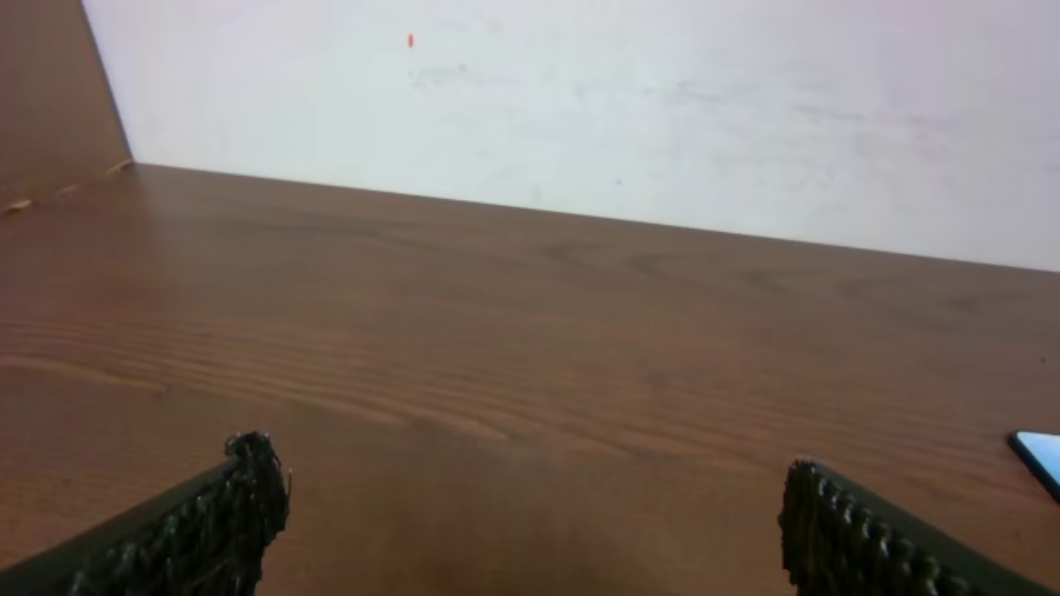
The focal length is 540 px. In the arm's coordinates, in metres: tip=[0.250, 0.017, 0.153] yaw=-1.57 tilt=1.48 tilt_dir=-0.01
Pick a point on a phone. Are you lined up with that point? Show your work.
Phone: at (1035, 446)
Where the gripper would land if lowered vertically: below the image
Gap right in the image ~ 0.339 m
Gap up in the image ~ 0.179 m
Image right, in the arm's axes = (cos(yaw), sin(yaw)) = (cos(-1.57), sin(-1.57)) = (0.001, -1.000)
Image up, in the arm's axes = (-sin(yaw), cos(yaw)) = (1.000, 0.001)
Move = gap right * image right + gap up * image up = 0.339 * (0.001, -1.000) + 0.179 * (1.000, 0.001) = (0.179, -0.339) m
New position = tip + move = (0.250, 0.017) + (0.179, -0.339) = (0.429, -0.322) m
Distance to move = sqrt(0.179**2 + (-0.339)**2) = 0.383 m
Lined up (within 0.02 m)? 0.383 >= 0.02, so no
